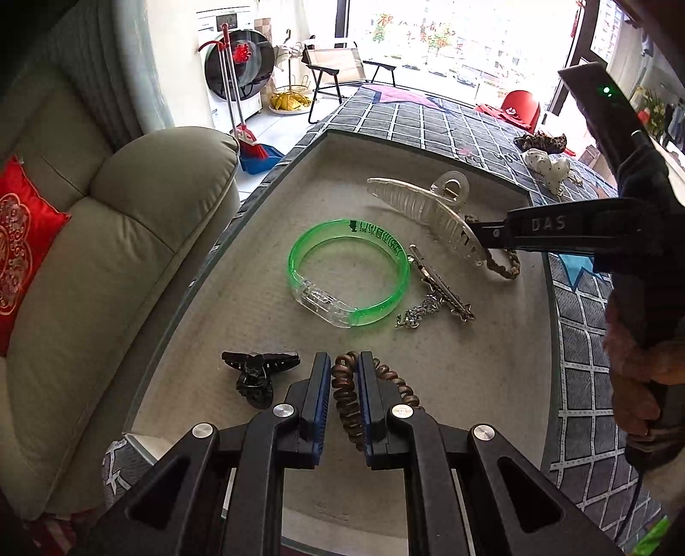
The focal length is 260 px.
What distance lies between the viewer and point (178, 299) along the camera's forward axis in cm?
40.0

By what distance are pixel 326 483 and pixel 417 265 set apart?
5.71 inches

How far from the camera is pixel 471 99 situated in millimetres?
1476

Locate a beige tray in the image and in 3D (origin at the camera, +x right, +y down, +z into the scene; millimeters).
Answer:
(492, 377), at (92, 53, 140)

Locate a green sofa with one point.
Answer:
[107,265]

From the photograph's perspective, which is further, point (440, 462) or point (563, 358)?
point (563, 358)

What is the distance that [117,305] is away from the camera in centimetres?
28.6

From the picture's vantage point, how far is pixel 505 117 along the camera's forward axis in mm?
1115

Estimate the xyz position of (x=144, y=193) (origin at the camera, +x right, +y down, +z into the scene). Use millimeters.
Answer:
(-334, -166, 324)

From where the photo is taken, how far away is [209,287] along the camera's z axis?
0.456 feet

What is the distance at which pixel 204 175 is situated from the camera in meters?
0.361

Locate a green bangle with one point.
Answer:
(347, 274)

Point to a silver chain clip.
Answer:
(441,295)

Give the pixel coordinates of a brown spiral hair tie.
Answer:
(344, 383)

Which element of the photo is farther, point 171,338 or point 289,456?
point 171,338

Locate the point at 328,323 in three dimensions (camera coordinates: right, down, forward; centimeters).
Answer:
(-1.0, 1.8, 15.4)

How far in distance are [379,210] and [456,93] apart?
212.7cm

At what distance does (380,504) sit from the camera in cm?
10.4

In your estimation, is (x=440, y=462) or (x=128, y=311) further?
(x=128, y=311)

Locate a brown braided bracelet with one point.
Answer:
[503,267]

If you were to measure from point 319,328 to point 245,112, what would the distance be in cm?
187.7

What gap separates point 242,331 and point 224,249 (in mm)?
50

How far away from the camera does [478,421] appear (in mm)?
127
